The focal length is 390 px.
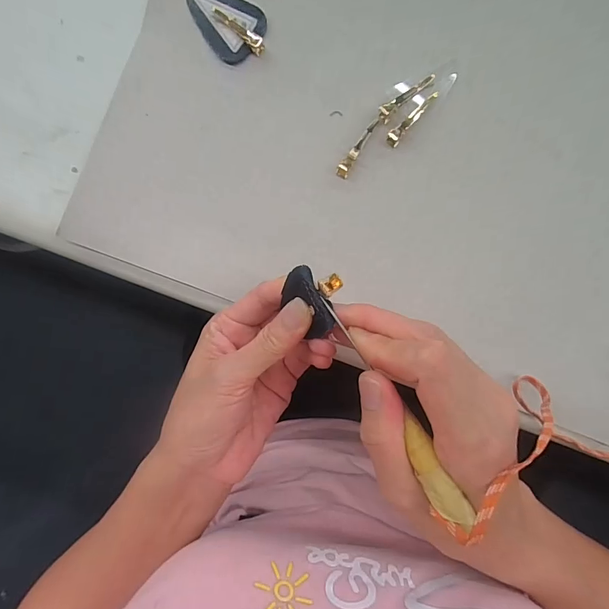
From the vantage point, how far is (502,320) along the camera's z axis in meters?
0.251

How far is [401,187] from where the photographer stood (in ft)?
0.856

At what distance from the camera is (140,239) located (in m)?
0.269

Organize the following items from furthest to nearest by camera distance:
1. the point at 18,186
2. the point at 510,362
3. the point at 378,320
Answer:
1. the point at 18,186
2. the point at 510,362
3. the point at 378,320

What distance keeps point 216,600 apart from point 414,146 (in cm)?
28.5

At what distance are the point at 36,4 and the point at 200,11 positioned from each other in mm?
124

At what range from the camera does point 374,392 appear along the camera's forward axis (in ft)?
0.575

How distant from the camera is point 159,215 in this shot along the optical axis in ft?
0.884

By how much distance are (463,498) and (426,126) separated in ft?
0.732

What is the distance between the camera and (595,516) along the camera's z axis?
1232 mm

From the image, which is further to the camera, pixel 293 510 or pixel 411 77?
pixel 293 510

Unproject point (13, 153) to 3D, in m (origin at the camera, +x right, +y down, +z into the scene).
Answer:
(-0.212, -0.110, 0.284)

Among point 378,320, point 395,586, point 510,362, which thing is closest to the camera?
point 378,320

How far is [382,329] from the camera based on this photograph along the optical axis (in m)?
0.188

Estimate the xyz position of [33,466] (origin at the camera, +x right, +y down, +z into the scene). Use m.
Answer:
(-0.971, 0.579, 1.394)

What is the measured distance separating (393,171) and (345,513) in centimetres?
24.8

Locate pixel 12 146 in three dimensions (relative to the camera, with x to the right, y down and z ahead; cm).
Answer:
(-21.4, -11.6, 28.6)

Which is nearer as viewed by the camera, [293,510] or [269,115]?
[269,115]

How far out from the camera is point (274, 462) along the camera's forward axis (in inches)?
14.50

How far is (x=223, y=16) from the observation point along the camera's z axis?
26.3cm

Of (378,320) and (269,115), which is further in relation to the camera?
(269,115)

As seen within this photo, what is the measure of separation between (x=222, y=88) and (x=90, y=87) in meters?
0.095

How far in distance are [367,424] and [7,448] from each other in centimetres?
164.2
